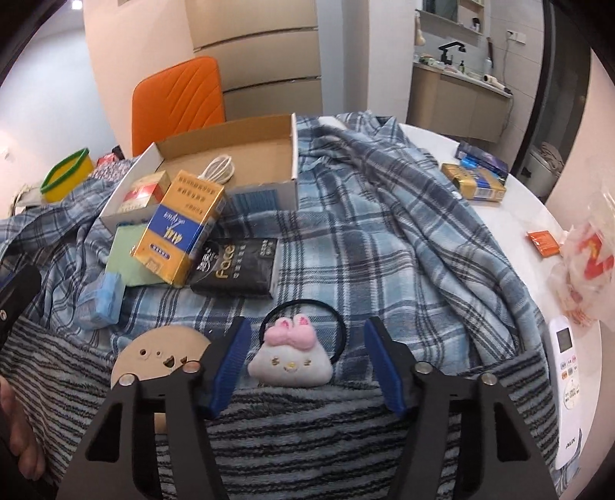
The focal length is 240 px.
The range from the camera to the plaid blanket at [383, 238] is 7 in.
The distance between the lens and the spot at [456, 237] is 7 in.
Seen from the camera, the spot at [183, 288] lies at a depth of 7 in.
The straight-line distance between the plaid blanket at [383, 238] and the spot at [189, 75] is 26 in.
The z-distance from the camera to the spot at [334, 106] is 54 in.
